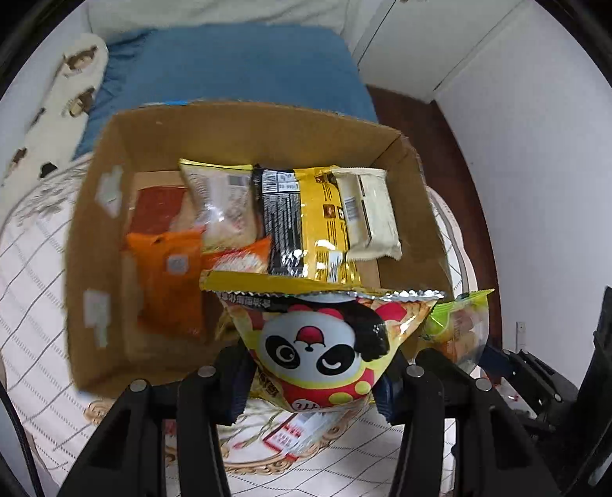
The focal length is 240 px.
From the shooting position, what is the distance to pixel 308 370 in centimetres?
7.3

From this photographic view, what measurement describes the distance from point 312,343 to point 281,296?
17mm

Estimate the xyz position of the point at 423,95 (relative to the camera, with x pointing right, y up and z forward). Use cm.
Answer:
(98.3, 131.1, 156.6)

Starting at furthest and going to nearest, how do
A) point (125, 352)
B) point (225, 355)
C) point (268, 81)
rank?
point (268, 81) → point (125, 352) → point (225, 355)

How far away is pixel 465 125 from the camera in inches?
54.68

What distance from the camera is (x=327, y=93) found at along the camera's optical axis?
775mm

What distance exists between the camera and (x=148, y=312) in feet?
0.64

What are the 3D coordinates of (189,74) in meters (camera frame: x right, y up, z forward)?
(-0.435, 0.663, 0.654)

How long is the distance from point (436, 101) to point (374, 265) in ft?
7.00

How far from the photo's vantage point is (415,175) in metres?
0.23

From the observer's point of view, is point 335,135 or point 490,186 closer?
point 335,135

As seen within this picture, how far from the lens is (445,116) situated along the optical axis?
156.4cm

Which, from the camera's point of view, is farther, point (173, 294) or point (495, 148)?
point (495, 148)

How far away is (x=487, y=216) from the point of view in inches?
55.47

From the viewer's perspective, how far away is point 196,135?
0.22 metres

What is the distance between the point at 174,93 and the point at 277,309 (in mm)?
913

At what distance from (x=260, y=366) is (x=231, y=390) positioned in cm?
1.7

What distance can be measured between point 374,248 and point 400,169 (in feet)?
0.31

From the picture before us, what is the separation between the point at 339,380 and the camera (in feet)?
0.24

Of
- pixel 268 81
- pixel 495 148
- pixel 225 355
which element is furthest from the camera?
pixel 495 148

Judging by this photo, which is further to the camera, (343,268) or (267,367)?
(343,268)

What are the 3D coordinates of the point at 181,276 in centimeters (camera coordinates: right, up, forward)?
(-11.1, -2.4, 19.5)

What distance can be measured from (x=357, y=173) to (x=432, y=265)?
125 millimetres
